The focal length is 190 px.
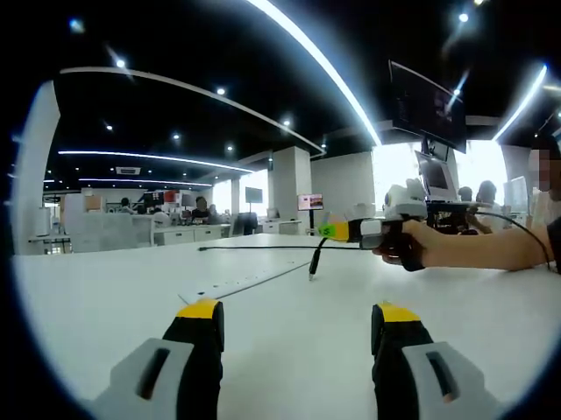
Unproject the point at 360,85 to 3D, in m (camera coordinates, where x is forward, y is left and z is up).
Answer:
(2.277, -1.078, 2.084)

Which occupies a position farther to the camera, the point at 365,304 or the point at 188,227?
the point at 188,227

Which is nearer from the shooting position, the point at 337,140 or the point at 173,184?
the point at 337,140

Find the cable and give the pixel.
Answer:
[314, 259]

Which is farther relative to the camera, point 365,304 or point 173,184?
point 173,184

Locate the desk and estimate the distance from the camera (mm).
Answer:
[289,341], 141 mm

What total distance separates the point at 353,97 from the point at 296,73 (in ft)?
3.015

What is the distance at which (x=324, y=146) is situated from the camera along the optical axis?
4802 millimetres

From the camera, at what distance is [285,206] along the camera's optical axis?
15.115 ft

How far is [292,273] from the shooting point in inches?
13.89

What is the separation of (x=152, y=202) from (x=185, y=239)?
3.028m

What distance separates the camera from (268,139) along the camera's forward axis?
4476mm

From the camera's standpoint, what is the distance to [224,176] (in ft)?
21.162

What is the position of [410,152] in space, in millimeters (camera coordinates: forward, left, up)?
(3686, -2876, 1538)

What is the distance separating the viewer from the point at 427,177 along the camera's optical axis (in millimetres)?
678

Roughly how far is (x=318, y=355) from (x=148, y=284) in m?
0.304

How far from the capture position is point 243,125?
363.8 centimetres

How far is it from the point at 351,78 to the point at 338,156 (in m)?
3.114

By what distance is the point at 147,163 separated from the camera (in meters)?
4.330
